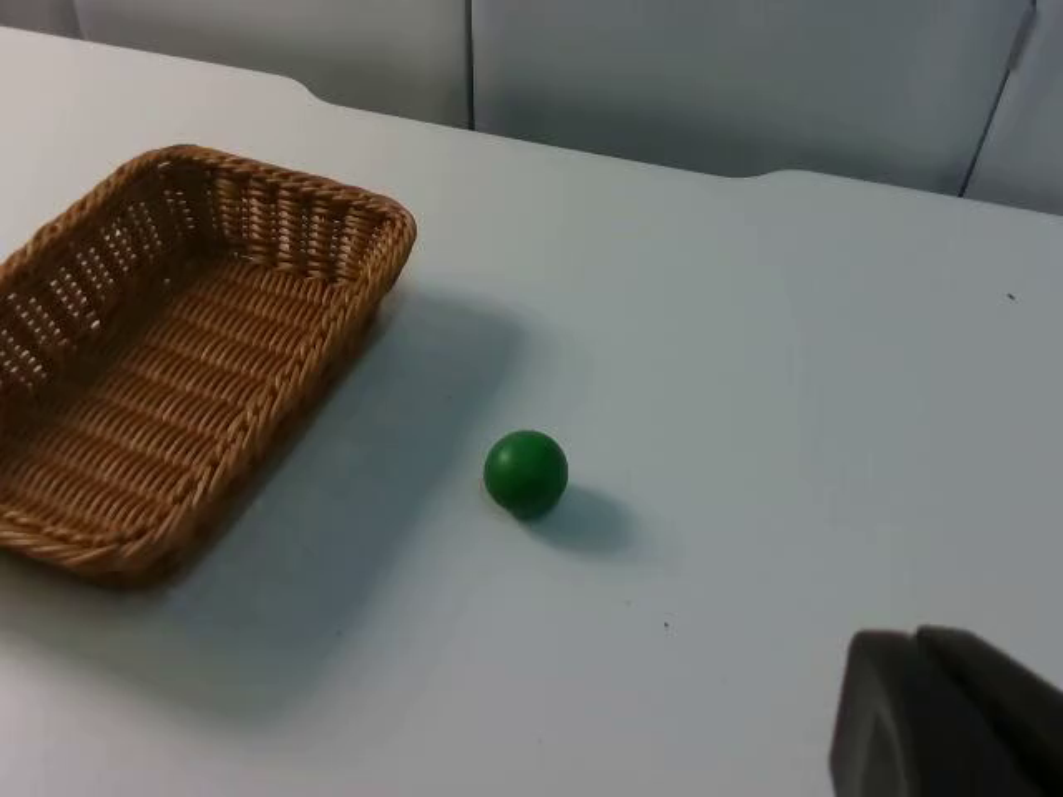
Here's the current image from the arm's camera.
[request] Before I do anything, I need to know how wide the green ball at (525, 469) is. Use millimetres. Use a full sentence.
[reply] The green ball at (525, 469) has a width of 43 millimetres.
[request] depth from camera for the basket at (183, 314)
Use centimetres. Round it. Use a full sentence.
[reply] Measured from the camera, the basket at (183, 314) is 63 centimetres away.
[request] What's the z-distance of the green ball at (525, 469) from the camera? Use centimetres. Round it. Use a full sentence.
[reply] The green ball at (525, 469) lies at roughly 52 centimetres from the camera.
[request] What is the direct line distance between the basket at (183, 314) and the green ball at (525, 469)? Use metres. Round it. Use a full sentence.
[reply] From the basket at (183, 314) to the green ball at (525, 469) it is 0.26 metres.
